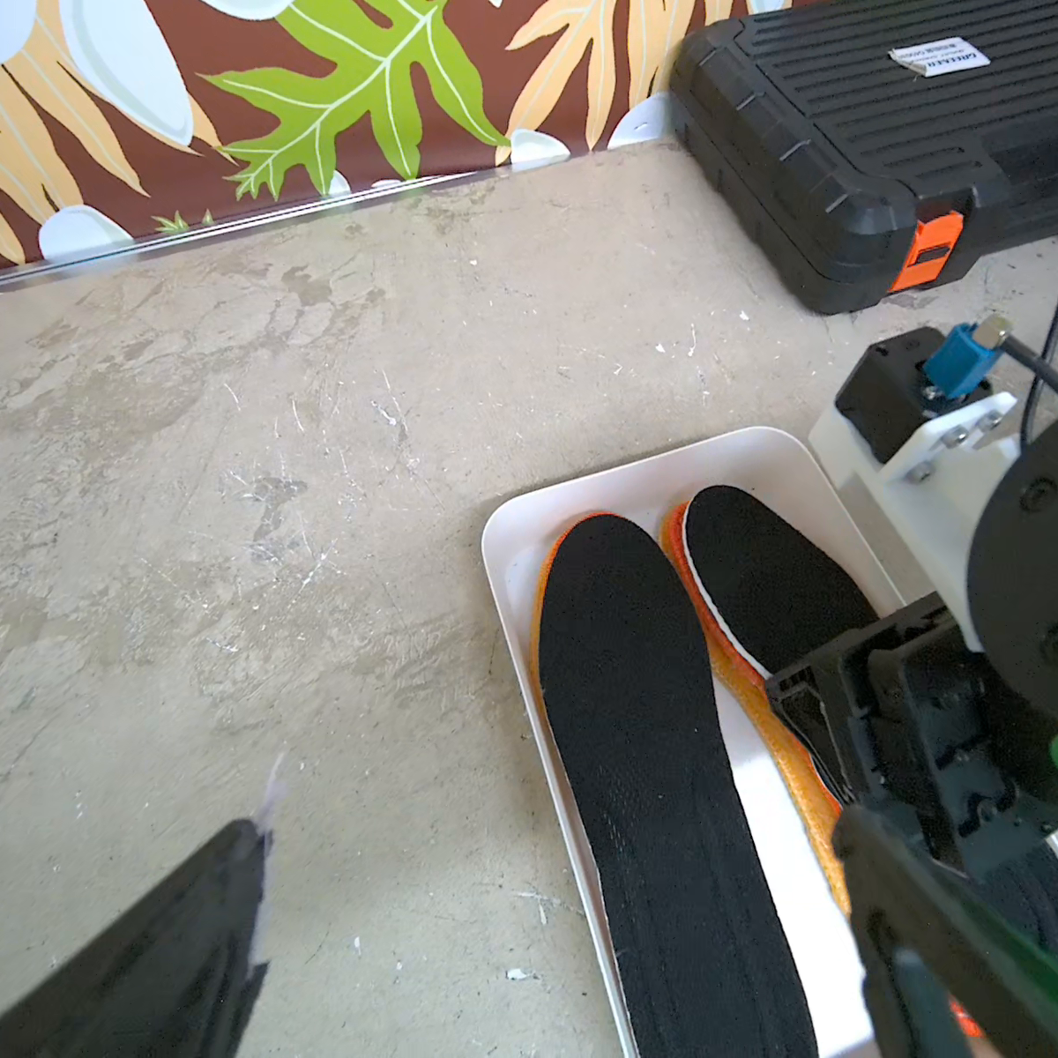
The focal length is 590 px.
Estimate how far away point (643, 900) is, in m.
0.237
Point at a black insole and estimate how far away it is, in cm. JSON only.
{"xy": [711, 986], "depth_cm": 22.6}
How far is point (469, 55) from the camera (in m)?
0.469
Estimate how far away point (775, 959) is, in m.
0.231
